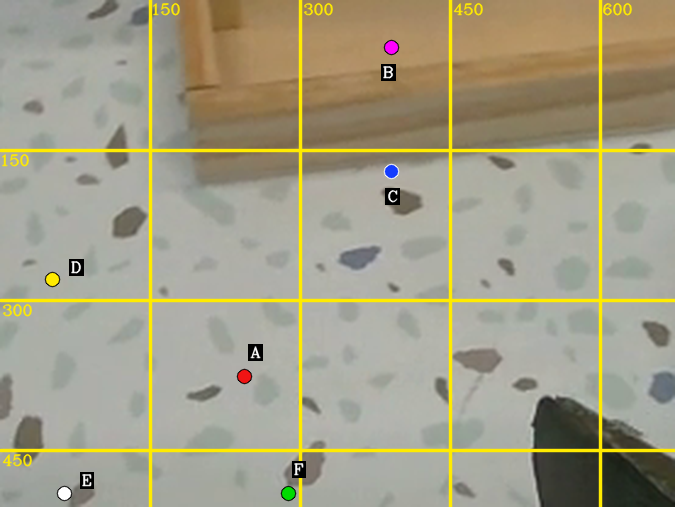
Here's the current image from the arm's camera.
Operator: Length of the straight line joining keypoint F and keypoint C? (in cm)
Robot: 16.8
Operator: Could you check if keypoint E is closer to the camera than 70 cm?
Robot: Yes
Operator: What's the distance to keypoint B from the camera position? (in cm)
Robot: 50.3
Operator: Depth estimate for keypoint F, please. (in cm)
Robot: 38.3
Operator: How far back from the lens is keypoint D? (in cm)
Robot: 42.9
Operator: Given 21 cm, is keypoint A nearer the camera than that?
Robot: No
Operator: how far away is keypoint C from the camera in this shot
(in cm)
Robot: 46.9
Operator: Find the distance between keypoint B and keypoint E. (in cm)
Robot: 27.7
